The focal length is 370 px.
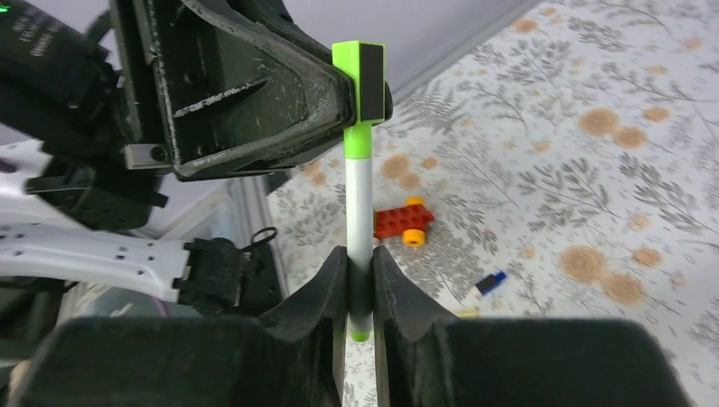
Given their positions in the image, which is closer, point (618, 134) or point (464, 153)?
point (618, 134)

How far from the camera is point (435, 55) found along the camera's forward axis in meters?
0.670

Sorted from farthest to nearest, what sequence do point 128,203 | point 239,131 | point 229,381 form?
point 128,203
point 239,131
point 229,381

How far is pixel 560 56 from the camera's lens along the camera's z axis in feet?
1.666

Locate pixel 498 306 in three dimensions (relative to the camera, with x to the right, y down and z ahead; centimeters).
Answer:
(14.5, 10.5, 38.9)

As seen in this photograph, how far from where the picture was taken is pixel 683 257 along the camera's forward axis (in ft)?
1.092

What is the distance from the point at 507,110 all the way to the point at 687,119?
0.193 m

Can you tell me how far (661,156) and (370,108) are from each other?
41.5 cm

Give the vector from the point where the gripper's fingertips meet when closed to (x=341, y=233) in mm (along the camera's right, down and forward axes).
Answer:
(-31, 20, 393)

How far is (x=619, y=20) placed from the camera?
1.605ft

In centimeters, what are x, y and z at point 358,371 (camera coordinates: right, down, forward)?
(-0.6, 19.2, 42.9)

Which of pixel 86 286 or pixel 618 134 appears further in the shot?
pixel 86 286

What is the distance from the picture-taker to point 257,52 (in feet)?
0.417

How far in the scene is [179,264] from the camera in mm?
420

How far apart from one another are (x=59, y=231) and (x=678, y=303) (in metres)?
0.604

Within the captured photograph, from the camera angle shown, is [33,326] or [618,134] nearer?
[618,134]

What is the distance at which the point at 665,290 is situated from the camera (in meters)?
0.328

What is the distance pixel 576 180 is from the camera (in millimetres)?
414

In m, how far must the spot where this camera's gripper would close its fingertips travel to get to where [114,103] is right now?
0.177

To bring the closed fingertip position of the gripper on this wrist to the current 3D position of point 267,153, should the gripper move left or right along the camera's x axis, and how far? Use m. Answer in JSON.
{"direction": "left", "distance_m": 0.033}

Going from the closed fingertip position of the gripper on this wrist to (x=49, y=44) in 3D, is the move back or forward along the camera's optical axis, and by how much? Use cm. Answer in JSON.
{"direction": "forward", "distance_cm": 3.3}

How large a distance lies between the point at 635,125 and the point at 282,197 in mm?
514

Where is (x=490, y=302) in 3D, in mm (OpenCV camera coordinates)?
(138, 102, 396)

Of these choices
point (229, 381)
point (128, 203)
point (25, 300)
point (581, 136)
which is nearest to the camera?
point (229, 381)

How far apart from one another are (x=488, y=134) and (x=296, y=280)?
34.3 cm

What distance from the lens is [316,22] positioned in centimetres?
58.9

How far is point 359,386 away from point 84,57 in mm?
392
